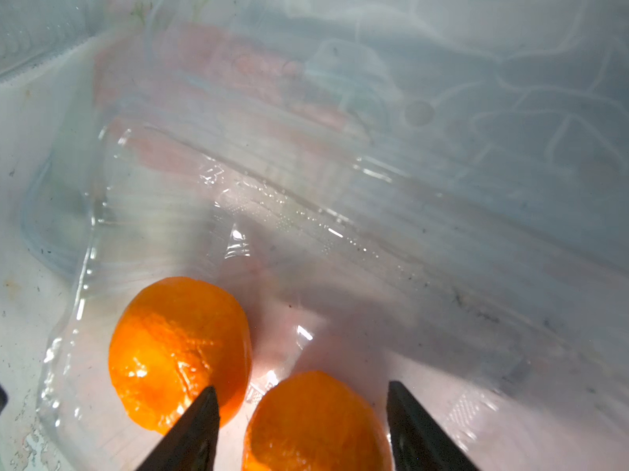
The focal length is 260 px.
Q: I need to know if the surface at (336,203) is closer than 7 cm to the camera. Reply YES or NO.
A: NO
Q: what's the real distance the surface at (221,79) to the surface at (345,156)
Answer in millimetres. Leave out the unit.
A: 76
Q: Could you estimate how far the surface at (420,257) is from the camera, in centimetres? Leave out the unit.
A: 11.0
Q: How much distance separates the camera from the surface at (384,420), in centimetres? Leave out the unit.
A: 11.6
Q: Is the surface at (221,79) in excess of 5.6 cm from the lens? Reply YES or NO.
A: YES
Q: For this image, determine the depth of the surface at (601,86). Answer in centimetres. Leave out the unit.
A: 9.2
